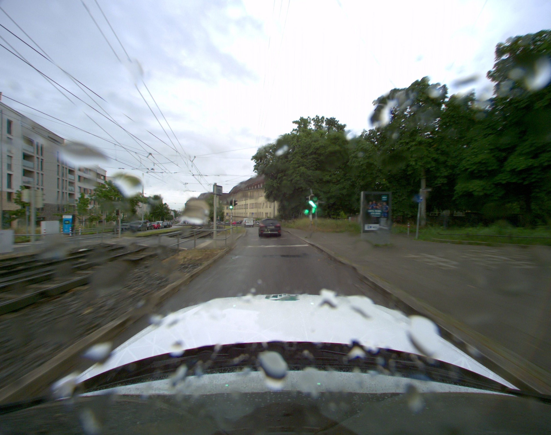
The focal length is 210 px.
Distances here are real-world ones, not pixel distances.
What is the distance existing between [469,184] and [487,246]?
9.48 metres

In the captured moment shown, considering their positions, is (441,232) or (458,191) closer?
(441,232)

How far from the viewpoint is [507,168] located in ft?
49.5

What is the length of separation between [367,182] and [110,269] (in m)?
24.7

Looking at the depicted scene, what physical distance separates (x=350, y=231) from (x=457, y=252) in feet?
35.7

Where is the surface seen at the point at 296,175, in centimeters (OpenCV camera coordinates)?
(237, -572, 2939)

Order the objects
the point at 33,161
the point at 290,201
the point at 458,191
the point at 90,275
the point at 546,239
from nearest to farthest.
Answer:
the point at 90,275 → the point at 546,239 → the point at 458,191 → the point at 290,201 → the point at 33,161

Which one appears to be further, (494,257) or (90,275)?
(494,257)

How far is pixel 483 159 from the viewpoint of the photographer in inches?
633

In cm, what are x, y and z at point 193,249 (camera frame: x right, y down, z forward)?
(-398, 152, 950)

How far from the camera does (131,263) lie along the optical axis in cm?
689

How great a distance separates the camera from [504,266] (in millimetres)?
5397

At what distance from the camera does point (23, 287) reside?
16.2 feet

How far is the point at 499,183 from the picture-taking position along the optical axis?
627 inches

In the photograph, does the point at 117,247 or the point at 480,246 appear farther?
the point at 117,247

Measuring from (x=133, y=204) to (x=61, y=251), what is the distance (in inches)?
1014

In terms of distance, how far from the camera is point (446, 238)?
1090 centimetres

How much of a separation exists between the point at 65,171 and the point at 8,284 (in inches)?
2506

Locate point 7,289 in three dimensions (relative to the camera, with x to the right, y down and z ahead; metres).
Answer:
(-6.24, 1.67, 4.74)

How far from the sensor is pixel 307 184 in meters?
31.8

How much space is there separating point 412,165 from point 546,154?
7.81m

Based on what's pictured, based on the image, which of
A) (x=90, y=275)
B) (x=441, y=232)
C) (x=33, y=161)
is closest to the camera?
(x=90, y=275)

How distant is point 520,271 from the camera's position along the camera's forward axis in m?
4.90
